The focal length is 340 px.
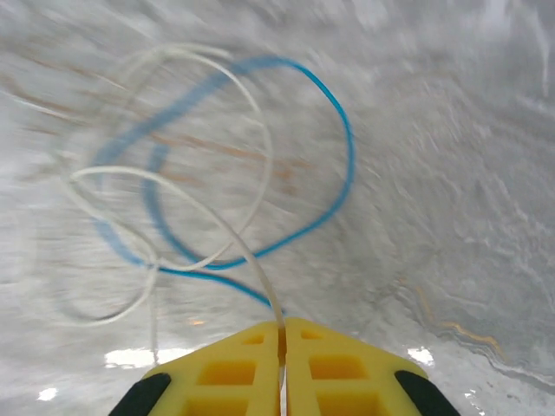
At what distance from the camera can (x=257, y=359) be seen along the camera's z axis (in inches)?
2.75

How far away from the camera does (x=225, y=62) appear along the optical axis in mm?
136

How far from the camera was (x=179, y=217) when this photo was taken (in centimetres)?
13.9

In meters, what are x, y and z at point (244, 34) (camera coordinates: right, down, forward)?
(-0.014, -0.070, 0.135)

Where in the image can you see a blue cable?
(350, 161)

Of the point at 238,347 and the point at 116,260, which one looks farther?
the point at 116,260

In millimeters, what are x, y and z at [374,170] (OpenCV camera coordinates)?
(37, -15, 129)

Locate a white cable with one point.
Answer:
(208, 217)

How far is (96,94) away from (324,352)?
0.138m

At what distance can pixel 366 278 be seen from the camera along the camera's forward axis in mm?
130

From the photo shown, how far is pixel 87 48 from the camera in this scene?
0.143 m

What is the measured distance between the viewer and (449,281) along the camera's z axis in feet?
0.415

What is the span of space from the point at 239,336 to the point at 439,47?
12.4 cm

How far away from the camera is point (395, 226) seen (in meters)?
0.129

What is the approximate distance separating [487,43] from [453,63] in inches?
0.54

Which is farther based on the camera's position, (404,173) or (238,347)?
(404,173)

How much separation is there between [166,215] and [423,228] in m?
0.102

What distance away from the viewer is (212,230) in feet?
0.450
